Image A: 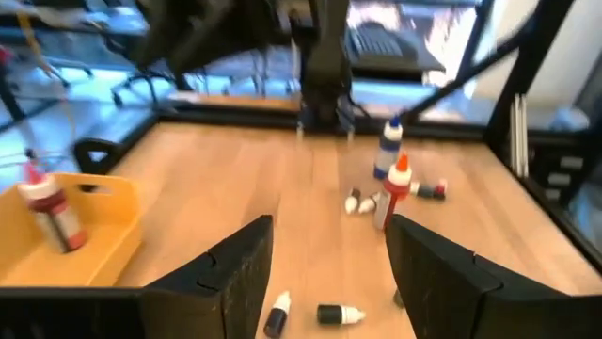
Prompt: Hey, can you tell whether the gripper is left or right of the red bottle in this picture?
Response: left

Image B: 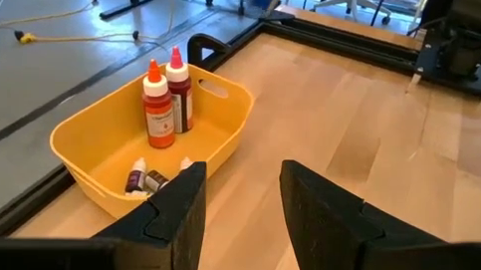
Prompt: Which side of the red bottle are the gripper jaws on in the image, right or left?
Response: right

